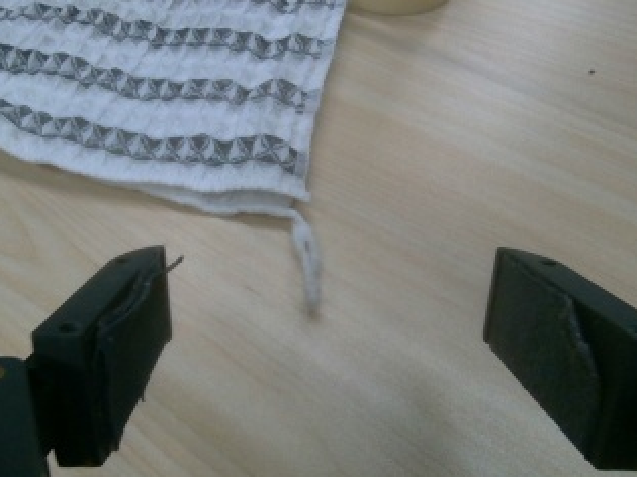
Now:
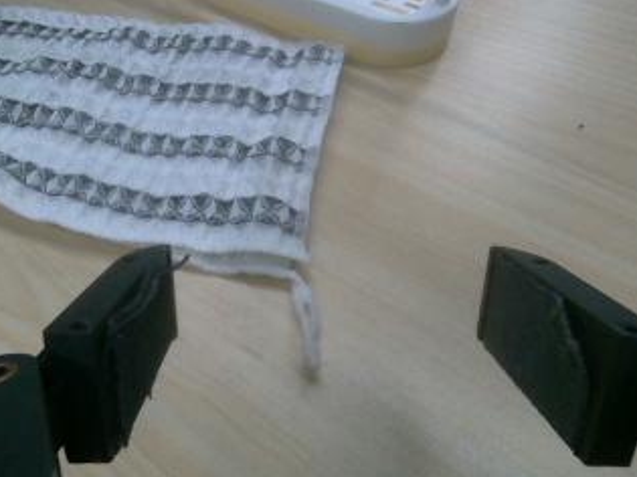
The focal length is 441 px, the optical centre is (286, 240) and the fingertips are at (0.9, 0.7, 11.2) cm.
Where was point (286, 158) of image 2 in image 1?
[287, 100]
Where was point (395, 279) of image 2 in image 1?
[397, 219]
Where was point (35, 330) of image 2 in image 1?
[31, 269]
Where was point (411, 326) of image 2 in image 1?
[413, 264]
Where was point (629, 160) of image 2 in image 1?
out of view
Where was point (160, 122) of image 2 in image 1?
[158, 66]
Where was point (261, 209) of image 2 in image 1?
[261, 148]
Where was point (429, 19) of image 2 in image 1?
out of view
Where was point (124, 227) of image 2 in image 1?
[121, 168]
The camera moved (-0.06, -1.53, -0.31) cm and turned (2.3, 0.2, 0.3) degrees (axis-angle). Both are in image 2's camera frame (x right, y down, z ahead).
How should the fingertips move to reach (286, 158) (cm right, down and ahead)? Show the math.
In image 1: (287, 100)
Lens distortion: small
With the camera's turn undone = (287, 100) rotated by (-2.3, -0.2, -0.3) degrees = (285, 119)
Shift in y = 119 - 158 = -39 px
Pixels from centre = 119 - 240 = -121 px
Depth = (focal length * move down - pixels from centre * move ahead) / shift = (441 * (-1.53) - (-121) * (-0.31)) / (-39) = (-674.73 - 37.51) / (-39) = -712.24 / (-39) = 18.3 cm
Right of the camera = (x - centre x) * depth / focal length = (286 - 286) * 18.3 / 441 = 0.0 cm
Down from the camera = (y - centre y) * depth / focal length = (158 - 240) * 18.3 / 441 = -3.4 cm
Offset = (right, down, depth) - fingertips = (0.0, -3.4, 18.3) - (0.9, 0.7, 11.2) = (-0.9, -4.1, 7.1) cm
Would the fingertips close on that exact spot? no
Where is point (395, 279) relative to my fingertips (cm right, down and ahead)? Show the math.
In image 1: (397, 219)
Lens distortion: small
With the camera's turn undone = (397, 219) rotated by (-2.3, -0.2, -0.3) degrees = (395, 236)
Shift in y = 236 - 279 = -43 px
Pixels from centre = 236 - 240 = -4 px
Depth = (focal length * move down - pixels from centre * move ahead) / shift = (441 * (-1.53) - (-4) * (-0.31)) / (-43) = (-674.73 - 1.24) / (-43) = -675.97 / (-43) = 15.7 cm
Right of the camera = (x - centre x) * depth / focal length = (395 - 286) * 15.7 / 441 = 3.9 cm
Down from the camera = (y - centre y) * depth / focal length = (279 - 240) * 15.7 / 441 = 1.4 cm
Offset = (right, down, depth) - fingertips = (3.9, 1.4, 15.7) - (0.9, 0.7, 11.2) = (3.0, 0.7, 4.5) cm
Would the fingertips close on that exact spot? no
